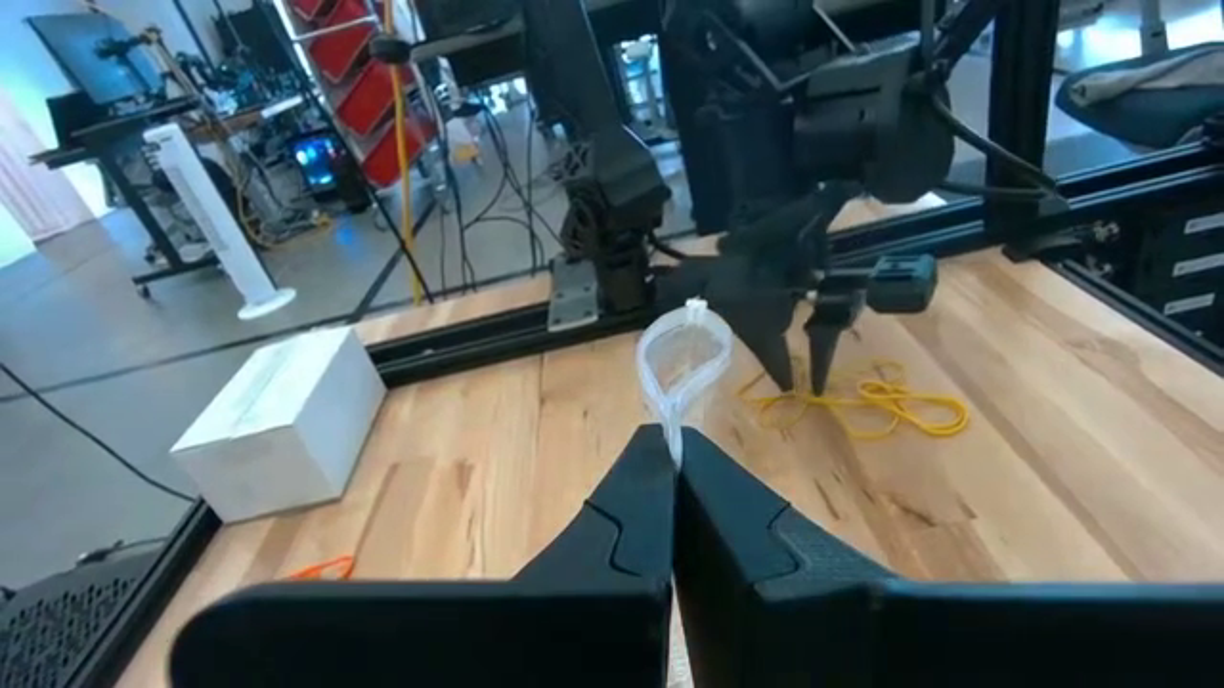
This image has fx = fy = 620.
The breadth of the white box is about 177 millimeters.
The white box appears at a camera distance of 462 millimeters.
